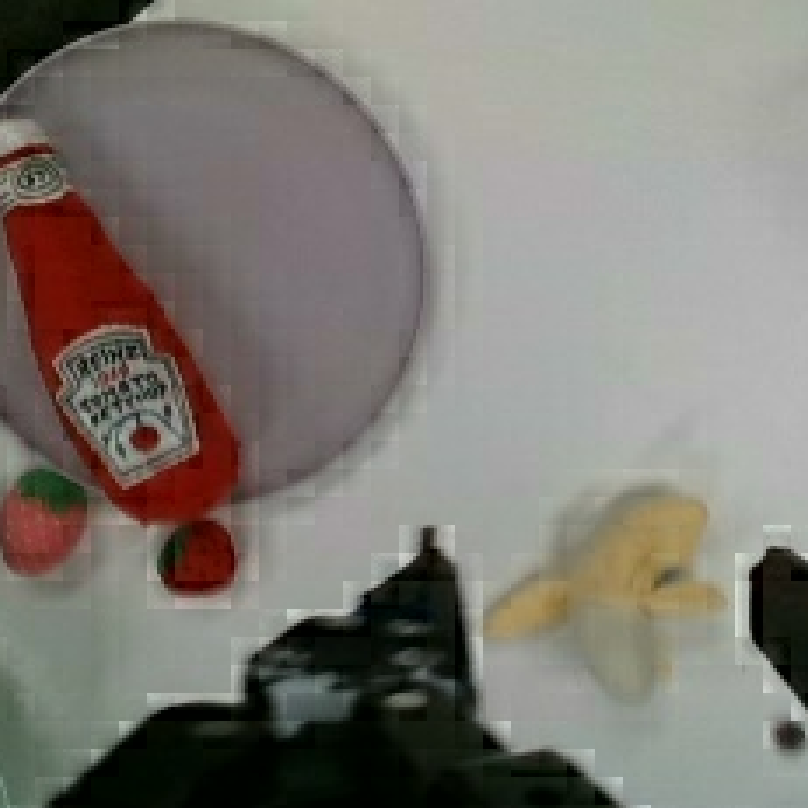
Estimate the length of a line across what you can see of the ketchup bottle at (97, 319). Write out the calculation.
Actual size ≈ 5.9 cm
Edge pixels: (37, 356), (148, 289)
Size in the image = √((148 - 37)² + (356 - 289)²) = 130 px
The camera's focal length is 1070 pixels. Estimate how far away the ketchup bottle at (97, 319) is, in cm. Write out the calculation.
Depth = focal length × actual size / size in the image = 1070 × 5.9 / 130 = 48.6 cm
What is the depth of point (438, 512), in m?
0.56
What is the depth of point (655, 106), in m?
0.57
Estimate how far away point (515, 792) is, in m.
0.08
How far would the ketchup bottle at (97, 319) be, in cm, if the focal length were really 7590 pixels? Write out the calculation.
Depth = focal length × actual size / size in the image = 7590 × 5.9 / 130 = 344.5 cm
